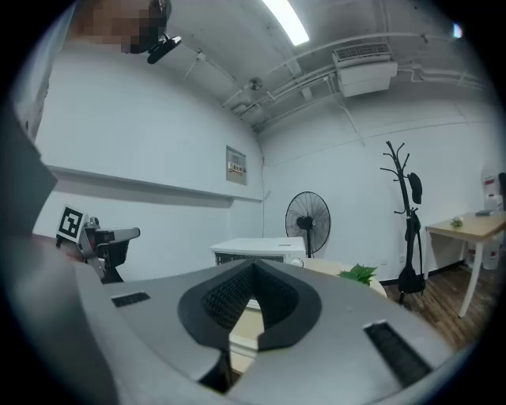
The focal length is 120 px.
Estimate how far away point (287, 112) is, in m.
2.003
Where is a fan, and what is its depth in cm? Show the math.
Position in the image: (308, 215)
Opposite edges: (290, 202), (327, 240)
Size in the image = √((327 − 290)² + (240 − 202)²) = 53 px
Physical size ≈ 68.6 cm
Depth = focal length × physical size ÷ size in the image = 120 × 68.6 ÷ 53 = 155.3 cm
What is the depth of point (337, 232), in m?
1.428
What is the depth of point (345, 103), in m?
1.399
